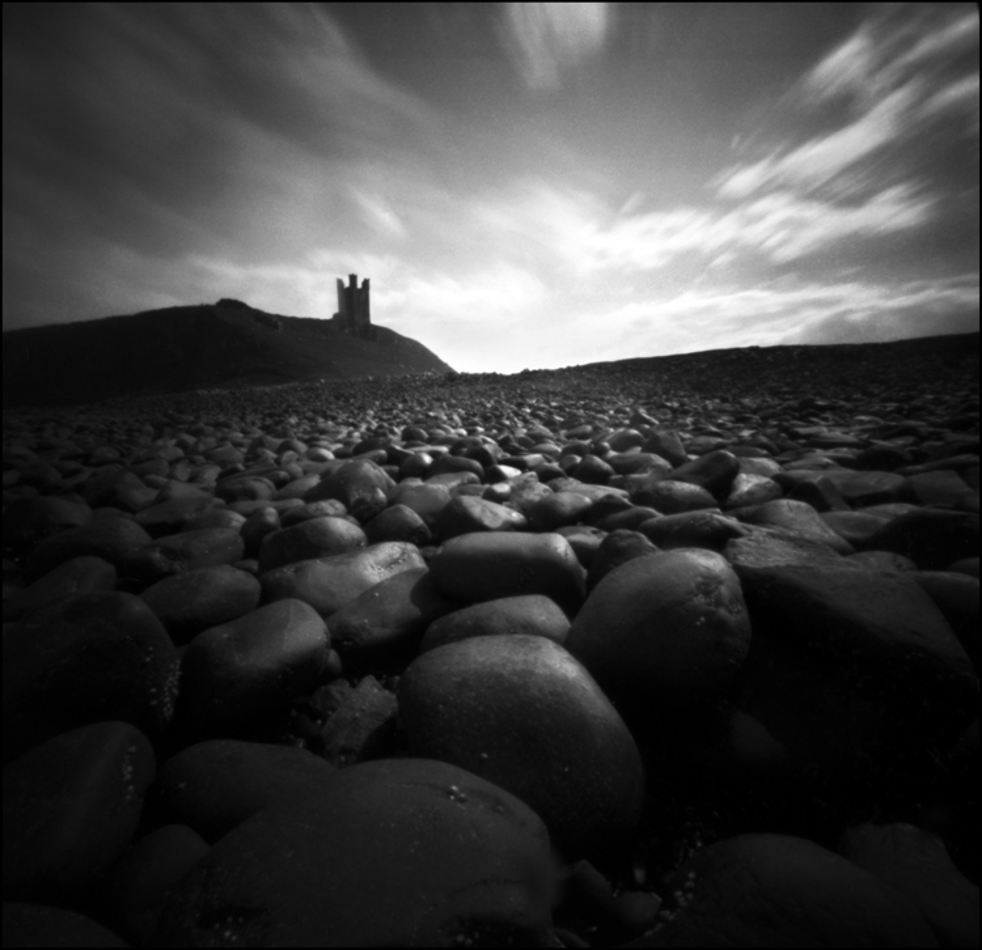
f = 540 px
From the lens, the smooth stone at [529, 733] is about 75 cm away.
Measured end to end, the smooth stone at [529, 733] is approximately 38 cm.
